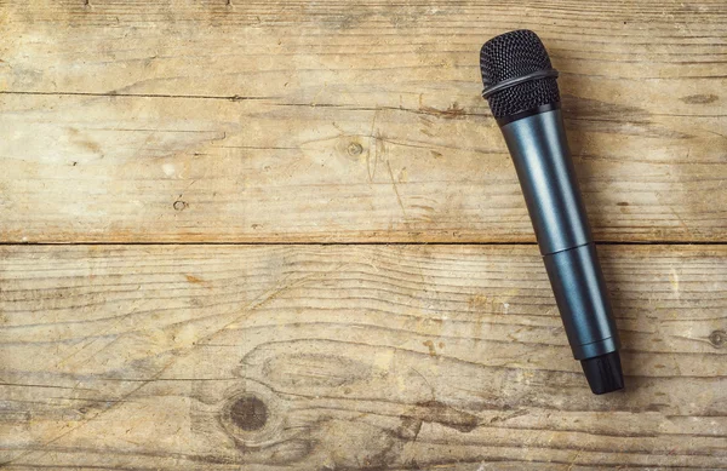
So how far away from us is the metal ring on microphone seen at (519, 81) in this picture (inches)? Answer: 28.2 inches
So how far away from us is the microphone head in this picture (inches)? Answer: 28.5 inches
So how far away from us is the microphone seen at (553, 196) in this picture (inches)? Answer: 28.7 inches
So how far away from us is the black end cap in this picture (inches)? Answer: 28.7 inches
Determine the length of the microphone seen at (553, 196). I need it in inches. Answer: 9.7 inches
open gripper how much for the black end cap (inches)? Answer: 1.1 inches
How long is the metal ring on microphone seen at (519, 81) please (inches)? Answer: 2.0 inches
